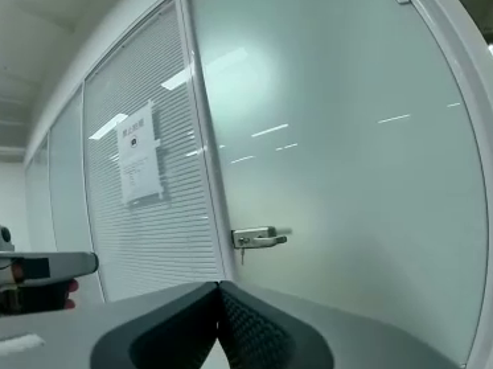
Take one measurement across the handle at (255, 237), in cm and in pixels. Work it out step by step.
True span ≈ 21.0 cm
Opposite edges: (231, 241), (288, 234)
Span in pixels = √((288 − 231)² + (241 − 234)²) = 57 px
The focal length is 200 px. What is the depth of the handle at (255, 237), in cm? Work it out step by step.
Depth = focal length × true span / span in pixels = 200 × 21.0 / 57 = 73.7 cm
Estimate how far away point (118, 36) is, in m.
1.106
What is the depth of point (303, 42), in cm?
60.2
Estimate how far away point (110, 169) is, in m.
1.126
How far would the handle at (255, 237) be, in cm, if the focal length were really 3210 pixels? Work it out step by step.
Depth = focal length × true span / span in pixels = 3210 × 21.0 / 57 = 1182.6 cm
